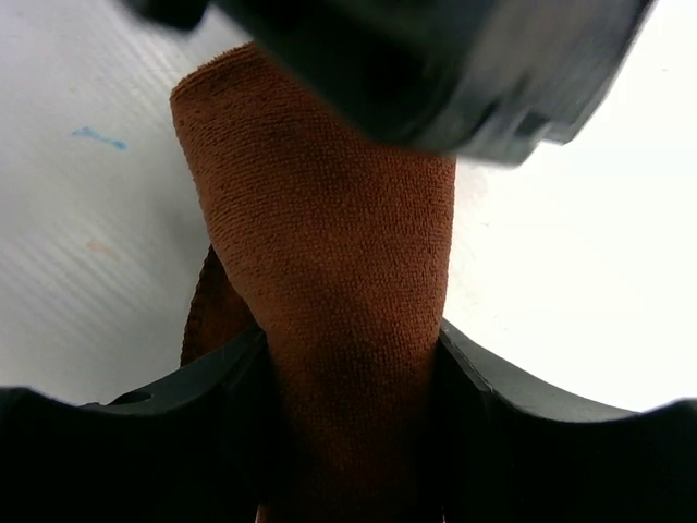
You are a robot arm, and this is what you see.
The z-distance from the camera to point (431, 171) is 10.9cm.
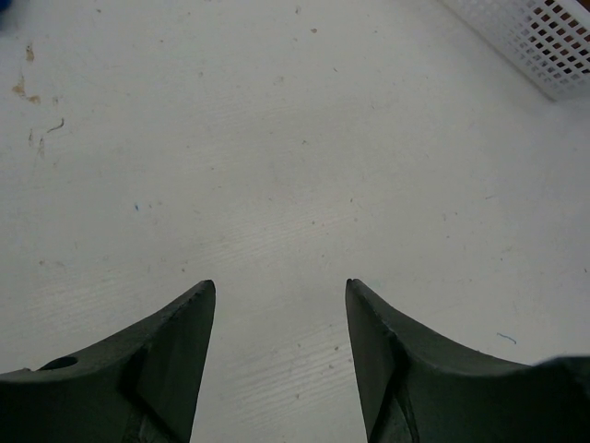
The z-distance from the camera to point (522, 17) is 37.0cm.
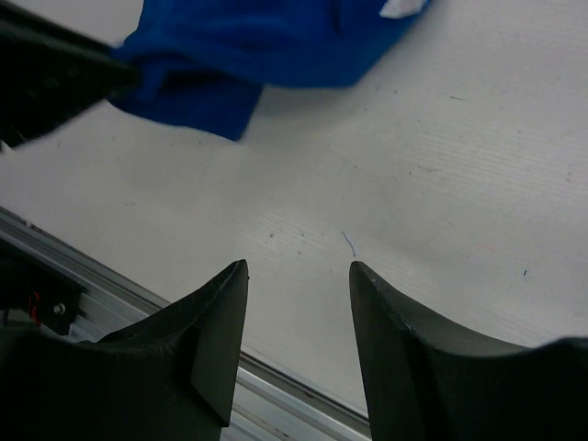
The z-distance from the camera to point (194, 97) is 29.6cm.
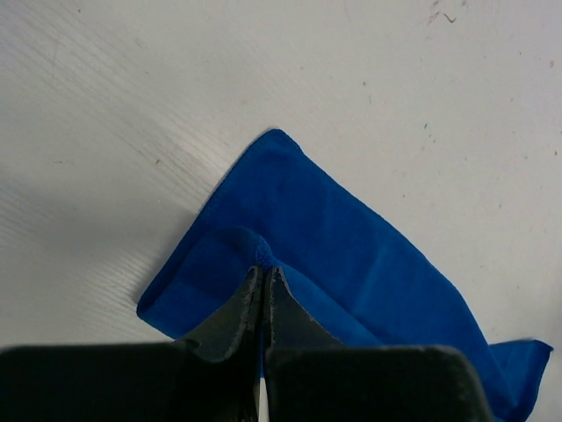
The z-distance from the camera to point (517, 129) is 36.8cm.
